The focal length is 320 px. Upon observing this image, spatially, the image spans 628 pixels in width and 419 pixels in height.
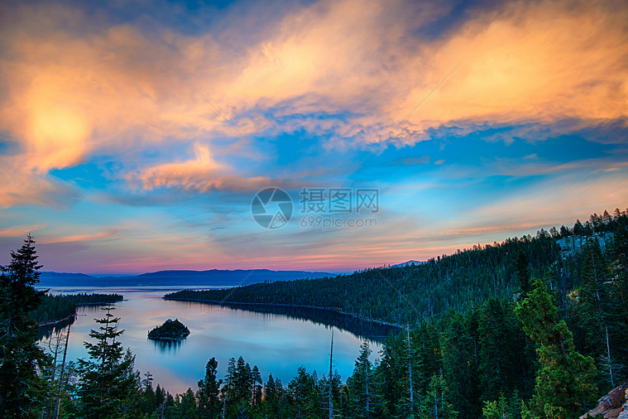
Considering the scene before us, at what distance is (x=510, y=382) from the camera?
34.1 metres

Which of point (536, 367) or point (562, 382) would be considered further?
point (536, 367)

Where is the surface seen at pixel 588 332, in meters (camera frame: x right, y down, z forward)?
(30.12, 13.45, 34.72)

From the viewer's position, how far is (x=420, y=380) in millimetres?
36129

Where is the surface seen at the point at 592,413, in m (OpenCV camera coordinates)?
(14.38, 10.51, 16.34)

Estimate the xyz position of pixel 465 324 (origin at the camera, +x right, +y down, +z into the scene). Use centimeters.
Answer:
(2002, 1512, 4193)

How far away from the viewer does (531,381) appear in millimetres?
33639

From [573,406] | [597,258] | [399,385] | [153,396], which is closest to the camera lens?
[573,406]

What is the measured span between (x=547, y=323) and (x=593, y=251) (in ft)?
148

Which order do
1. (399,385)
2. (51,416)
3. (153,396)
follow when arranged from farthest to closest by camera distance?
(153,396) → (399,385) → (51,416)

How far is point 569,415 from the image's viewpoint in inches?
505

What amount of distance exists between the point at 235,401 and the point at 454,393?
2753 cm

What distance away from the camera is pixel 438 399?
24.9 m

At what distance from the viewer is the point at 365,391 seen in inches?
1160

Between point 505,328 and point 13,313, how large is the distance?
136 ft

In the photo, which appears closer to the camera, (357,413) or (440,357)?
(357,413)

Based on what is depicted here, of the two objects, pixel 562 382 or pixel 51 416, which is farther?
pixel 51 416

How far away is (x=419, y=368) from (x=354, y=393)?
11.5 m

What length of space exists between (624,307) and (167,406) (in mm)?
65580

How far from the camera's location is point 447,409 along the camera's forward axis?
24491 millimetres

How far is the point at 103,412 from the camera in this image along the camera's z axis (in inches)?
636

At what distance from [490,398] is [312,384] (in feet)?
73.1

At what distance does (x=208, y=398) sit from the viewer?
50.0 m
